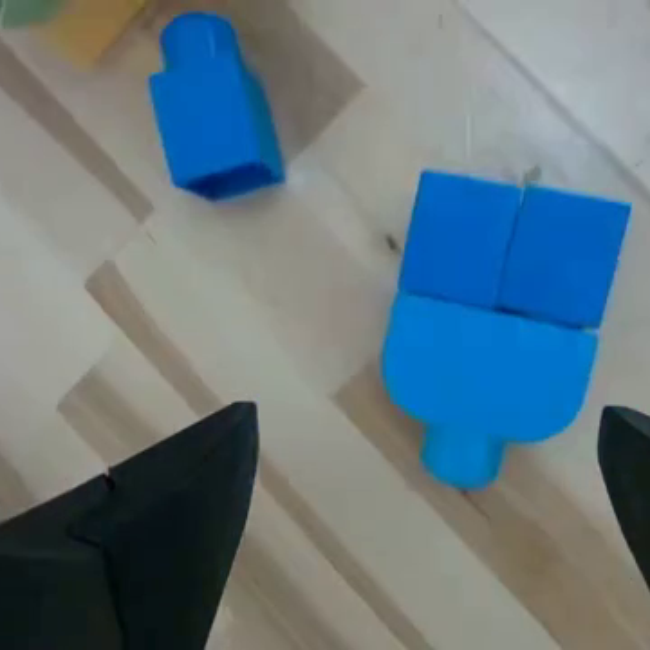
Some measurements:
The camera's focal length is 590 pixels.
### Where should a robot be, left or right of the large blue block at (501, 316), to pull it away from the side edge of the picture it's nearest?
left

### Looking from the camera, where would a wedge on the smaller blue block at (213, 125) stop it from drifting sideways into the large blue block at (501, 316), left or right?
right

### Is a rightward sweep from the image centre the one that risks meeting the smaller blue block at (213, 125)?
no

